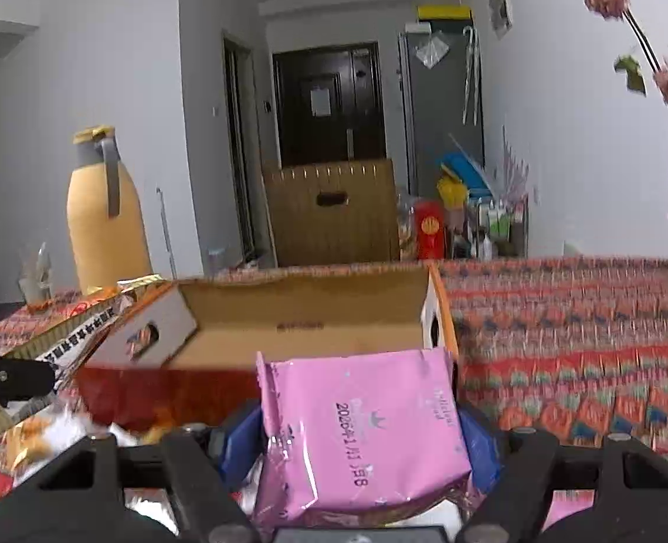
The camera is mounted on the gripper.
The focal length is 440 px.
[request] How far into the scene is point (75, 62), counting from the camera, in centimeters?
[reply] 259 cm
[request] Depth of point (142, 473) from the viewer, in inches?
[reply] 3 in
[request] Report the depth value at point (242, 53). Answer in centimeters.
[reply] 383 cm
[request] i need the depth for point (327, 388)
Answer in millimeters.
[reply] 131 mm
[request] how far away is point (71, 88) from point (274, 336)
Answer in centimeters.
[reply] 323 cm
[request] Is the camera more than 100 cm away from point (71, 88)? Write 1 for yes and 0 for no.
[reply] 1
